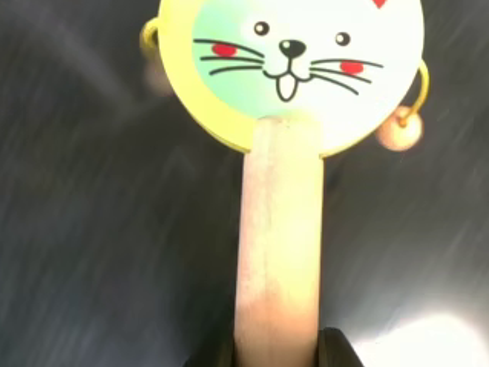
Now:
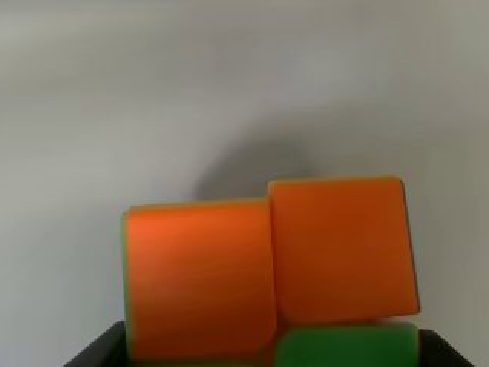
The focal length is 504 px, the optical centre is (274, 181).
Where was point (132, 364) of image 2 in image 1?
on the gripper
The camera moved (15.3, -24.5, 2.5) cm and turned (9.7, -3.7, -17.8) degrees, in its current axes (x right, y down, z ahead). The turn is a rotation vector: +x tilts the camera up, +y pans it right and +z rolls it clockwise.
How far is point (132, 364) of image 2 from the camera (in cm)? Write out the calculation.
In image 1: it moves with the camera, so can't triangulate
Depth: about 9.1 cm
